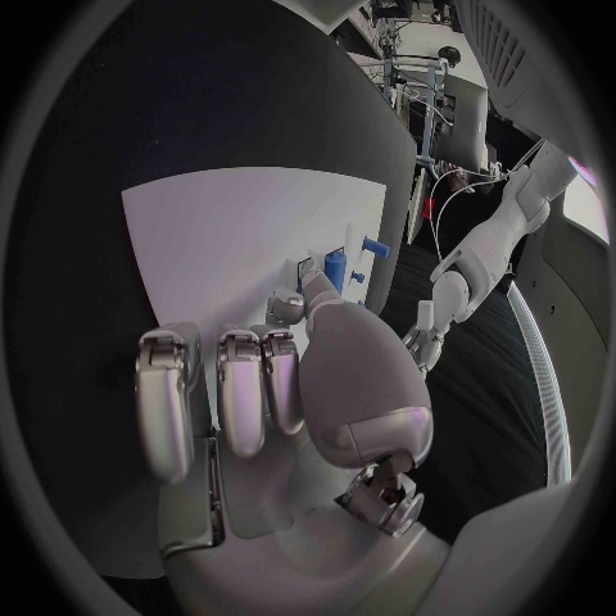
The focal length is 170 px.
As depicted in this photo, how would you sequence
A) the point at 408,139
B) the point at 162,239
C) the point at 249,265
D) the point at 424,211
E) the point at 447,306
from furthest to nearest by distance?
the point at 424,211, the point at 408,139, the point at 447,306, the point at 249,265, the point at 162,239

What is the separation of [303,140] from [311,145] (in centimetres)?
1.1

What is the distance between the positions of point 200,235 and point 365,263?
294mm

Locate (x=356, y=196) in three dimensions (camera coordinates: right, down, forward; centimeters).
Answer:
(7.5, -12.5, 21.8)

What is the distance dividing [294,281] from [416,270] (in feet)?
6.353

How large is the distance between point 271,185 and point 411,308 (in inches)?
57.13

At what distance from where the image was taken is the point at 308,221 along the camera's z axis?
0.531ft

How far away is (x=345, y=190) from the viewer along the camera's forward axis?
19.4 cm

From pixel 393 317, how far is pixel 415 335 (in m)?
0.941

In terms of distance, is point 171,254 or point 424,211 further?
point 424,211

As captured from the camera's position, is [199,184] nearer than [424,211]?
Yes

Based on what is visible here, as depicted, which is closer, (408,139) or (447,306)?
(447,306)

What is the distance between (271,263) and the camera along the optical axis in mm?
144

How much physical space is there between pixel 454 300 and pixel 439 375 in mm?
767

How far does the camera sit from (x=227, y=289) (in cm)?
11.8

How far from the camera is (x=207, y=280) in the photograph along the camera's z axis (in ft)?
0.340

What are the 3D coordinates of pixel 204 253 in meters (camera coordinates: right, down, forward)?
(-0.062, -0.027, 0.096)

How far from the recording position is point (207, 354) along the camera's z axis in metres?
0.119

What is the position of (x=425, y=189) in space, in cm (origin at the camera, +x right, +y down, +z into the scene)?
(115.8, -90.1, 124.7)

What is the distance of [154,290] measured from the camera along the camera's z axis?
3.00 inches

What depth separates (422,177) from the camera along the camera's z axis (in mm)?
1055

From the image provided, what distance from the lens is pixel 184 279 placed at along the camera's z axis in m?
0.090

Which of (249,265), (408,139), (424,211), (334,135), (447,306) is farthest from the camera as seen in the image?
(424,211)
